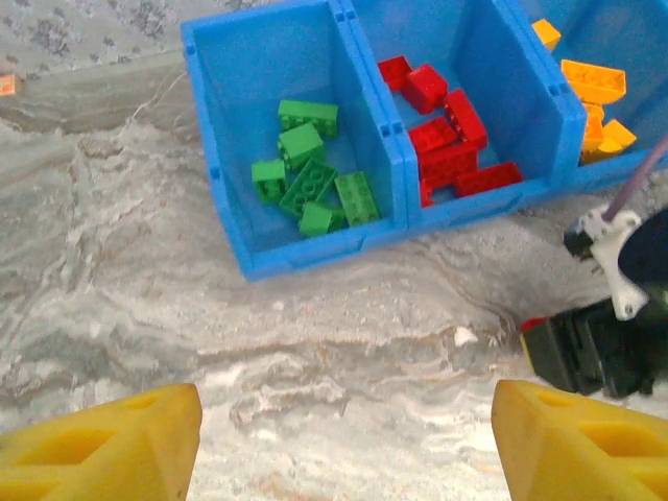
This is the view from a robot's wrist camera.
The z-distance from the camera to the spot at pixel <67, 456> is 0.071 m.
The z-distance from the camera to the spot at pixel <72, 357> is 0.382 m.
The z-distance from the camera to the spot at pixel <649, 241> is 0.206 m.
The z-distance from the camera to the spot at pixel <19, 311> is 0.398 m.
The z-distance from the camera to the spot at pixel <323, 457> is 0.351 m.
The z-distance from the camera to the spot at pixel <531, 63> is 0.358 m.
